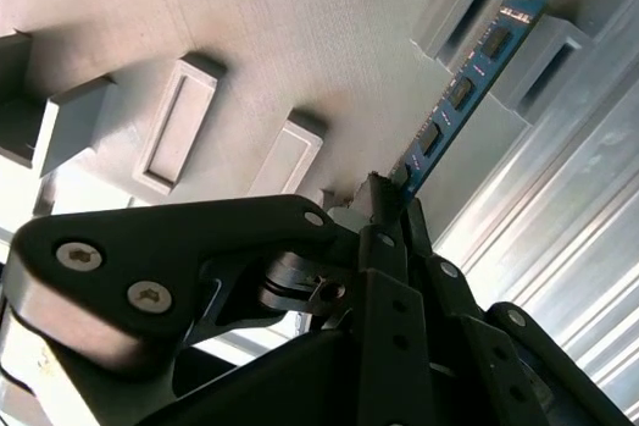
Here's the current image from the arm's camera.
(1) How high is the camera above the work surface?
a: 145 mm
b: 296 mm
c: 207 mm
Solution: c
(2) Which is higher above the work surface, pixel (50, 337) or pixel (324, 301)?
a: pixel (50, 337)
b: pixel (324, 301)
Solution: a
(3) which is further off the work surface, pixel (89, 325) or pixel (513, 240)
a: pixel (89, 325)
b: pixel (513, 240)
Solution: a
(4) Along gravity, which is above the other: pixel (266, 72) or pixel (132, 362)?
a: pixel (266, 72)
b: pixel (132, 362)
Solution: b
